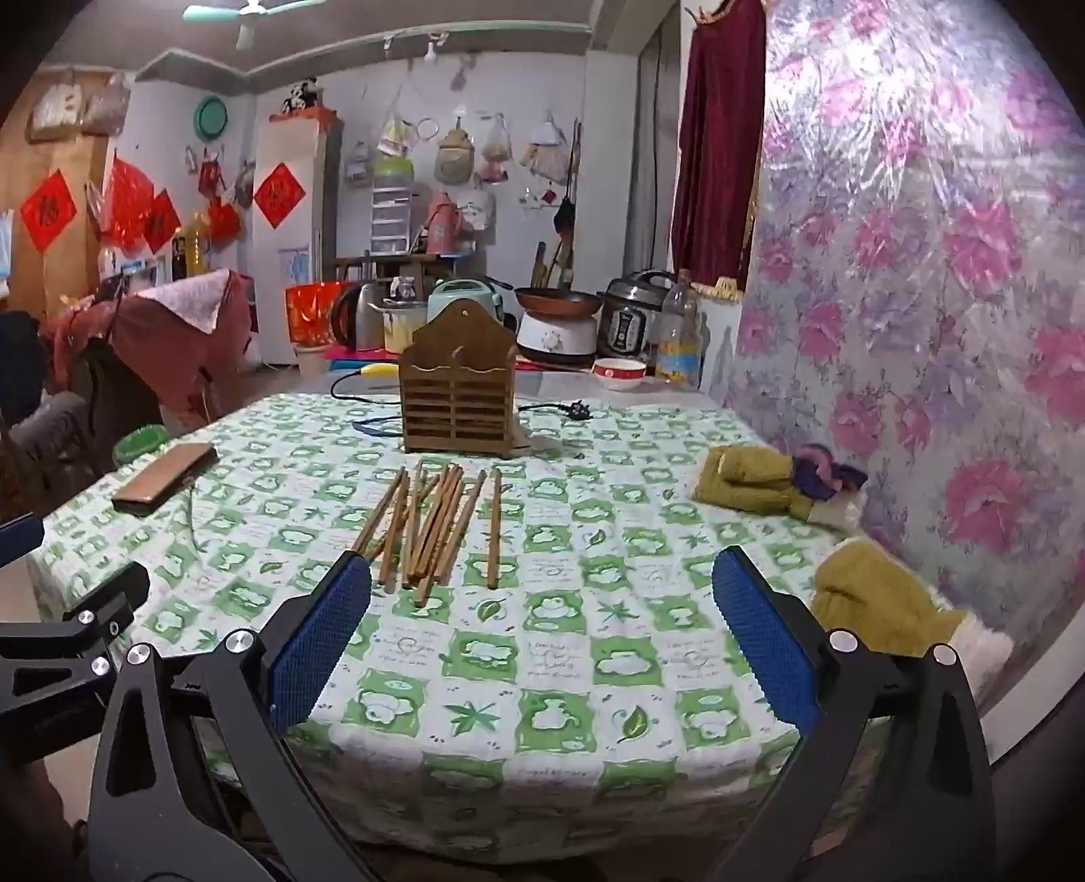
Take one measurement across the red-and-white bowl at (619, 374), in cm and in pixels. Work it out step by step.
Real span ≈ 11.7 cm
Endpoints: (593, 371), (644, 377)
Span in the image = √((644 - 593)² + (377 - 371)²) = 51 px
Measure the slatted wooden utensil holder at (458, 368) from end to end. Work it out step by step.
Real span ≈ 20.0 cm
Endpoints: (454, 451), (459, 300)
Span in the image = √((459 - 454)² + (451 - 300)²) = 151 px
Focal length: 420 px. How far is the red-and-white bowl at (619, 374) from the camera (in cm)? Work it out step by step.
Depth = focal length × real span / span in the image = 420 × 11.7 / 51 = 96.4 cm
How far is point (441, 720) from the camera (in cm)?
18.1
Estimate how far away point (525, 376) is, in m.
1.025
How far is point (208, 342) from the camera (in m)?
1.448
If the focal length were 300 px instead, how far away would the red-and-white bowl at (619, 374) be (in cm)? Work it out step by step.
Depth = focal length × real span / span in the image = 300 × 11.7 / 51 = 68.8 cm
